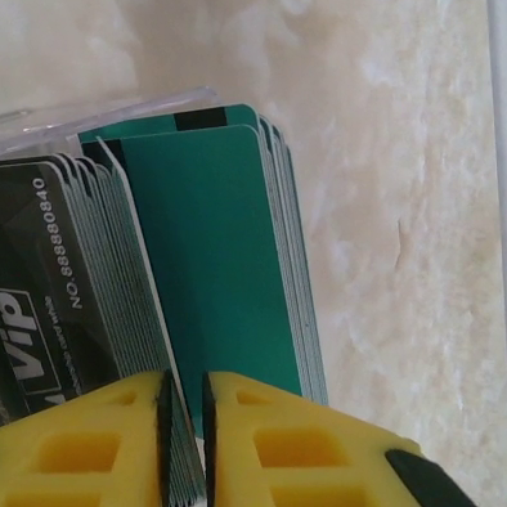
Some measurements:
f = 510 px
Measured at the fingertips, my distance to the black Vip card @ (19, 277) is 4.2 cm.
